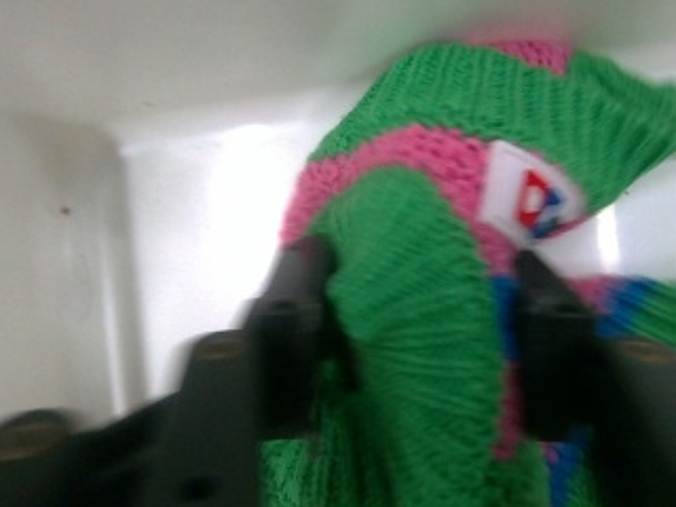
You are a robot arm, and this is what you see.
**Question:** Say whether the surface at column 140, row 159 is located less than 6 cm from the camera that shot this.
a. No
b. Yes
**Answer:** a. No

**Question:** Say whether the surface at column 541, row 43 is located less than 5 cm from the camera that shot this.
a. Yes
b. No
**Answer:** b. No

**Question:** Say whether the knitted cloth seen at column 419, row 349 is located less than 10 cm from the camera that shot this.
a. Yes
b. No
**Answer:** a. Yes

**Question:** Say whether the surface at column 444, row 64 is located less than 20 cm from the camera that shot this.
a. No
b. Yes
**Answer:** b. Yes

